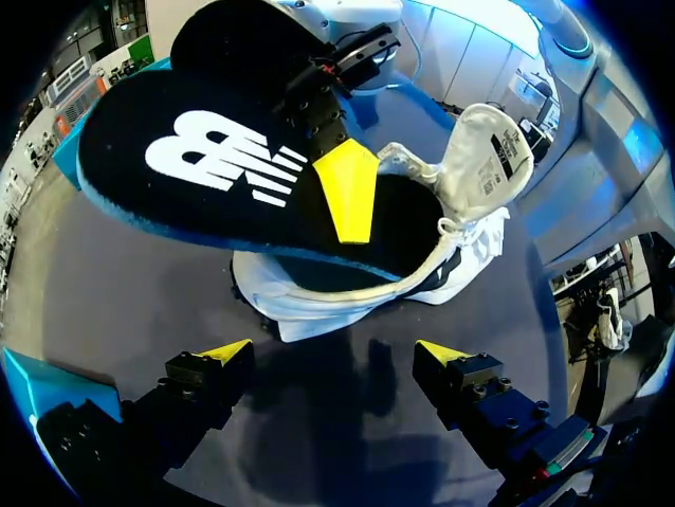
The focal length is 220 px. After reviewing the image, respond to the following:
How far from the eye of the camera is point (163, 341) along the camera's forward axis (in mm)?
166

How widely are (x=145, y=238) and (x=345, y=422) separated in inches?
12.39

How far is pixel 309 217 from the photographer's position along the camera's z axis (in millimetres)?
75

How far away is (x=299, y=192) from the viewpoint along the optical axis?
0.075m

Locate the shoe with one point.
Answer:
[464, 238]

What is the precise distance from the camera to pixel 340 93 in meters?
0.097

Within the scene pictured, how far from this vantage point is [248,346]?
9.2cm

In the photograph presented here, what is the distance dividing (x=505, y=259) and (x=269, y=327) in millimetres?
312

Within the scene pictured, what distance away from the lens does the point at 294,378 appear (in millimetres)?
173

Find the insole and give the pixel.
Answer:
(210, 170)

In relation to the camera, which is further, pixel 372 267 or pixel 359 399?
pixel 359 399

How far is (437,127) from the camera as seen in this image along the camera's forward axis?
0.381 metres

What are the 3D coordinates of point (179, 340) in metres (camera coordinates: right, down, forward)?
(-0.158, 0.086, 0.170)

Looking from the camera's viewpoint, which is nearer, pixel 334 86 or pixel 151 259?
pixel 334 86

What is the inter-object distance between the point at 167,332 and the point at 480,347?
0.338m

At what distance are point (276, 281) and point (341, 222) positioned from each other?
0.176 ft

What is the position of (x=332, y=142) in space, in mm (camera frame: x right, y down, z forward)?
(-2, -44, 82)

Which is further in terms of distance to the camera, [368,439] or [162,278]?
[162,278]

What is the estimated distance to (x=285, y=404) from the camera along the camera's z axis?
0.526ft
